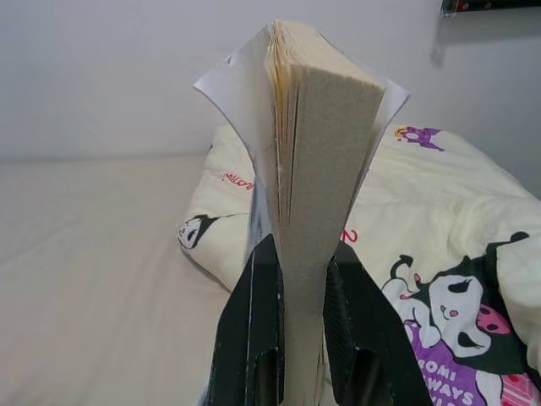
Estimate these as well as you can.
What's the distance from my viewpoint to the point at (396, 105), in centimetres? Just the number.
7.8

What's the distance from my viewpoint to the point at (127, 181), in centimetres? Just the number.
84.8

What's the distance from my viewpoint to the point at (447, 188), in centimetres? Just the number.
64.6

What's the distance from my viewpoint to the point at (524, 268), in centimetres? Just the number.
37.8

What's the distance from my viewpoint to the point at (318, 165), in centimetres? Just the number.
7.0

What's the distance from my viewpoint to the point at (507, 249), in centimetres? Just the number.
41.5

